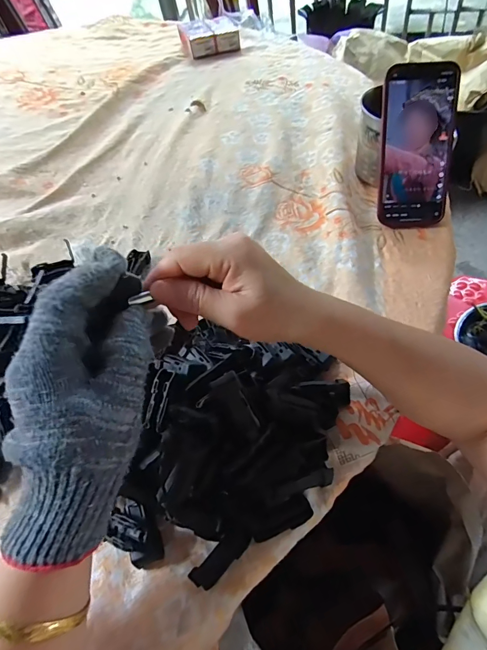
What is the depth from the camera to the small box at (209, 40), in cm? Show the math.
Edges: (181, 41), (239, 30)
Physical size across the line of sight ≈ 11.2 cm
Apparent size = √((239 − 181)² + (41 − 30)²) = 59 px
Focal length ≈ 380 px
Depth = focal length × physical size / apparent size = 380 × 11.2 / 59 = 72.1 cm
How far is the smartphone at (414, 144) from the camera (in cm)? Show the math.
Edges: (422, 62), (415, 227)
Physical size across the line of sight ≈ 17.8 cm
Apparent size = √((422 − 415)² + (227 − 62)²) = 165 px
Depth = focal length × physical size / apparent size = 380 × 17.8 / 165 = 41.0 cm
